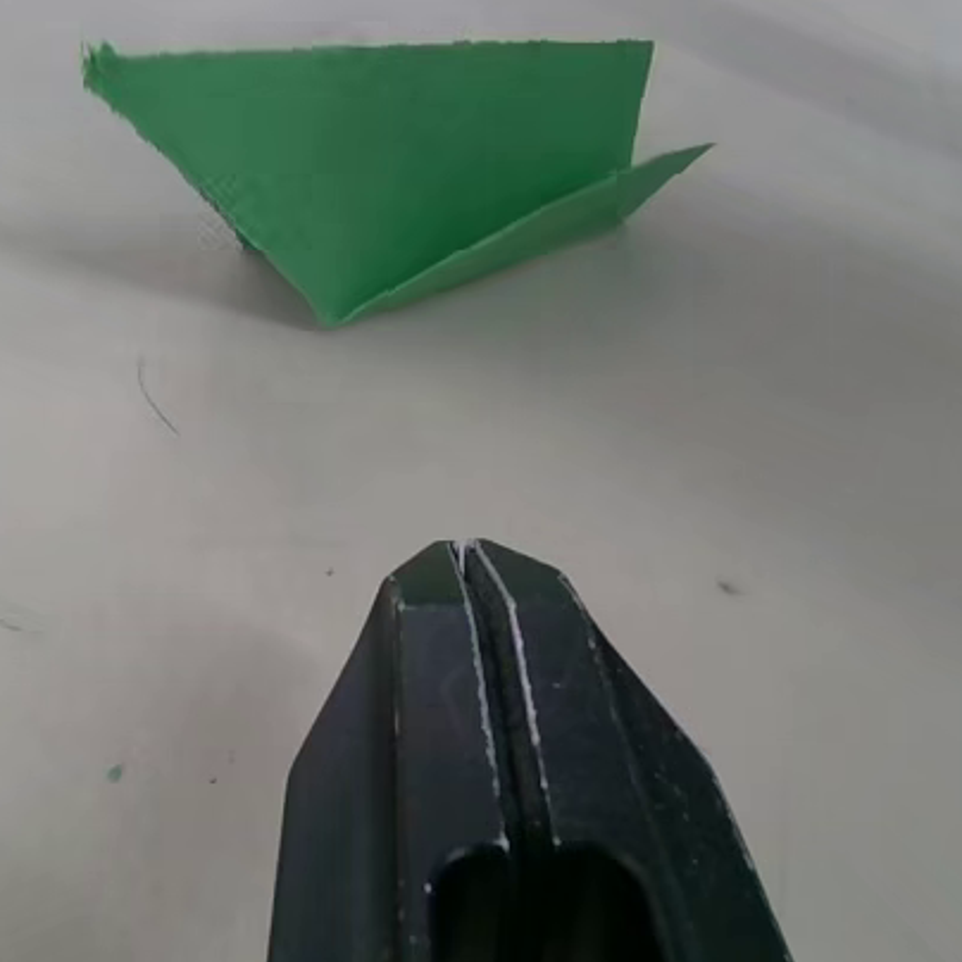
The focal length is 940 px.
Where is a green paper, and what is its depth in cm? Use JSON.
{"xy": [396, 172], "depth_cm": 17.4}
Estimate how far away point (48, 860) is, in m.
0.11
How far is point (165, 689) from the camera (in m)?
0.13
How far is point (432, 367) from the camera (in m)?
0.18
